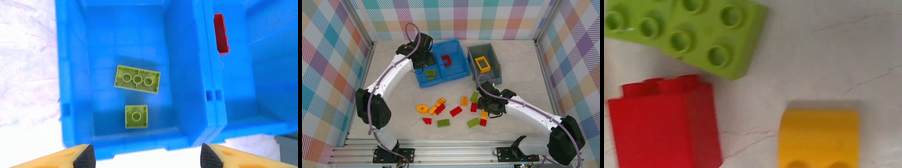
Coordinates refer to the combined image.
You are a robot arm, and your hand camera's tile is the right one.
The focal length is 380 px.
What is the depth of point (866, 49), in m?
0.16
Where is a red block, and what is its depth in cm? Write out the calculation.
Location: (665, 130)
Endpoints: (615, 142), (717, 129)
Apparent span = √((717 − 615)² + (142 − 129)²) = 103 px
Physical span ≈ 4.2 cm
Depth = focal length × physical span ÷ apparent span = 380 × 4.2 ÷ 103 = 15.5 cm
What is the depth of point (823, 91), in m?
0.16
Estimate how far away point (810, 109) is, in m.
0.16
